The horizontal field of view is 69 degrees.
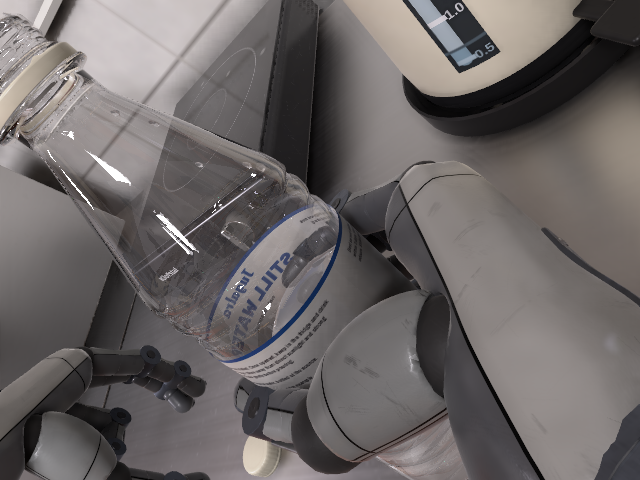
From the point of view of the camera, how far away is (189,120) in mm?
659

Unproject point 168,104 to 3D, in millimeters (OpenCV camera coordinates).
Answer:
(-254, -227, 786)

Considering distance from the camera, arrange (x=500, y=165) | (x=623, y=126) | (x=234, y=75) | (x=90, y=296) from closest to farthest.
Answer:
(x=623, y=126)
(x=500, y=165)
(x=234, y=75)
(x=90, y=296)

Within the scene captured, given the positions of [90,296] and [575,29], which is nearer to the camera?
[575,29]

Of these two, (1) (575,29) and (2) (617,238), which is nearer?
(2) (617,238)

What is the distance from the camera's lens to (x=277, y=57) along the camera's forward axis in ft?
1.672

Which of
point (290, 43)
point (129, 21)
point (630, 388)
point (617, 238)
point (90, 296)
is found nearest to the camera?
point (630, 388)

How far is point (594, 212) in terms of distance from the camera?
0.789ft

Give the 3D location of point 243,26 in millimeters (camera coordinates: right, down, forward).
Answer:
(-108, -302, 662)

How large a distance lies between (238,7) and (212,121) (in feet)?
0.605

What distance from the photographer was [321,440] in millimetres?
116

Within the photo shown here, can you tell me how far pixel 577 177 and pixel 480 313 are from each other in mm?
208

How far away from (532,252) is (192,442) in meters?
0.417

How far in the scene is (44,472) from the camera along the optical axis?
0.734 feet

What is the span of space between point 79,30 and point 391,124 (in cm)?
53.2

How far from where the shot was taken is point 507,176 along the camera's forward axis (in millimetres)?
291

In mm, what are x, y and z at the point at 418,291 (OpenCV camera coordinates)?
(22, 12, 105)

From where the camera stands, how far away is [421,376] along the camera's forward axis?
0.095 metres

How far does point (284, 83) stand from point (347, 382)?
1.428ft

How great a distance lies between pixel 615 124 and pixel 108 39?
2.237ft

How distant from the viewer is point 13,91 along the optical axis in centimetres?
11.1

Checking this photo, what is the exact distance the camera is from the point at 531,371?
0.242 feet

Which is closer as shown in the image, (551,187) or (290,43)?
(551,187)
